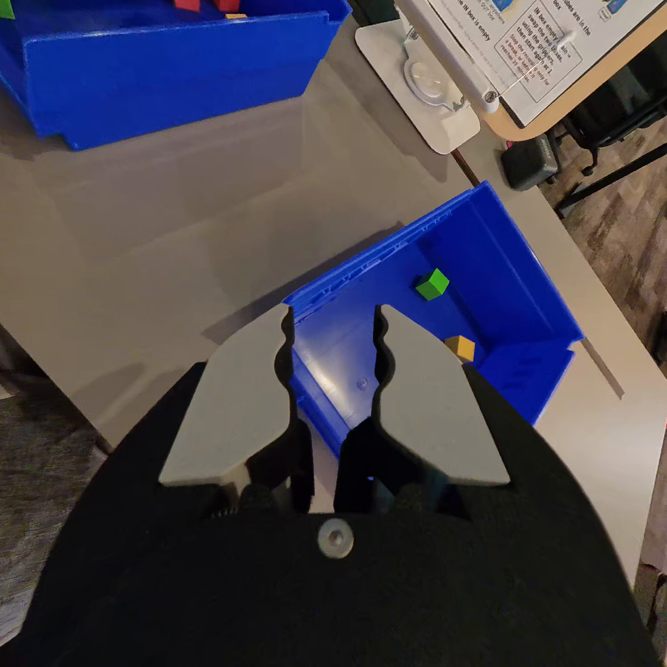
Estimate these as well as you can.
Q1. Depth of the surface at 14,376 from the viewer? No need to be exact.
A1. The surface at 14,376 sits about 13 in away.

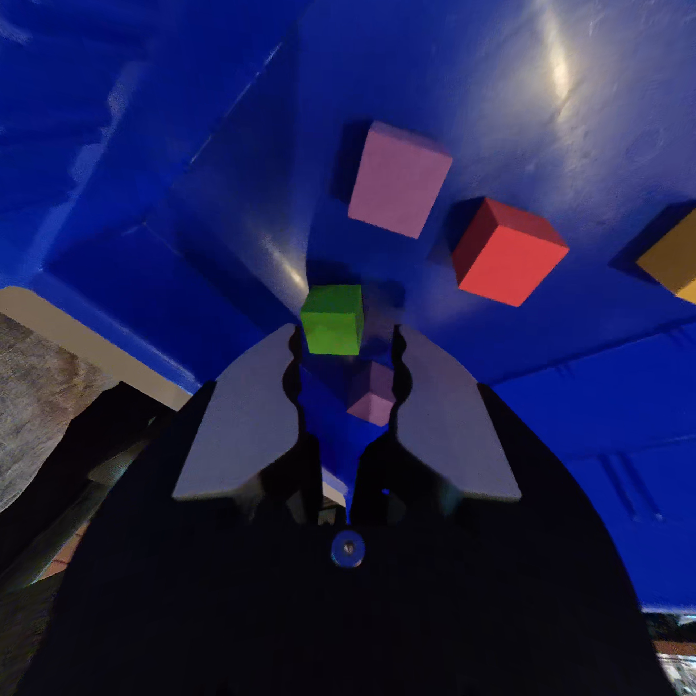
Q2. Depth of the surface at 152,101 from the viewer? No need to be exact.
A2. The surface at 152,101 sits about 3 in away.

